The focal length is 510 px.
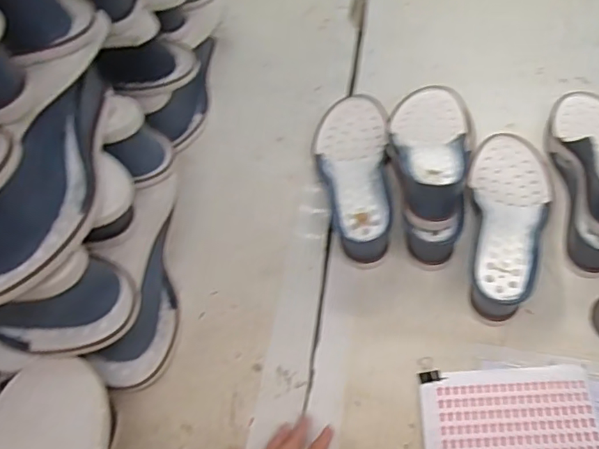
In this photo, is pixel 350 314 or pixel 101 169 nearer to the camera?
pixel 101 169

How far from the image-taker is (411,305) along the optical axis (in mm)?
484

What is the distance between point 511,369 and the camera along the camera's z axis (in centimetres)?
42.7

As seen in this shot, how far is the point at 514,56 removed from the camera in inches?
26.03

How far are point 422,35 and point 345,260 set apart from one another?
37.4 centimetres

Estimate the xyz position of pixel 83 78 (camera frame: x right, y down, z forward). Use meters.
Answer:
(-0.166, -0.115, 0.448)

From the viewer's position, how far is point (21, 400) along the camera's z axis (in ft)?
1.402

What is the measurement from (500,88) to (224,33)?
380mm

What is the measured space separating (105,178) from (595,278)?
455 millimetres

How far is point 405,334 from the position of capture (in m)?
0.466

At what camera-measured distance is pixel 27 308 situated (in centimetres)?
47.1

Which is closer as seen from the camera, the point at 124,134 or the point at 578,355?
the point at 578,355

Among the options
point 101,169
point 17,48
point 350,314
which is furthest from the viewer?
point 350,314

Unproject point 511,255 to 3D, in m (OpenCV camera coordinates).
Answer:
(0.200, 0.030, 0.449)

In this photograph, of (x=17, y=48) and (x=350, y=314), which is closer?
(x=17, y=48)

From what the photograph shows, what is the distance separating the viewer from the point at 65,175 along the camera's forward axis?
434 mm

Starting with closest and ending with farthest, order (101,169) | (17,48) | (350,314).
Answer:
(17,48) < (101,169) < (350,314)

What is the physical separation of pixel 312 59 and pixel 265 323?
38.8 cm

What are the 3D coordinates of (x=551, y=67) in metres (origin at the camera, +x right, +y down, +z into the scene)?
(0.337, -0.209, 0.639)

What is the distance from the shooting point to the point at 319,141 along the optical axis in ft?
2.013

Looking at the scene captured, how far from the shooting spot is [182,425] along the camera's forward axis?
46.2cm

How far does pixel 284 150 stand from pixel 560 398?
407mm

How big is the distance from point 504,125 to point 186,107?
395 mm
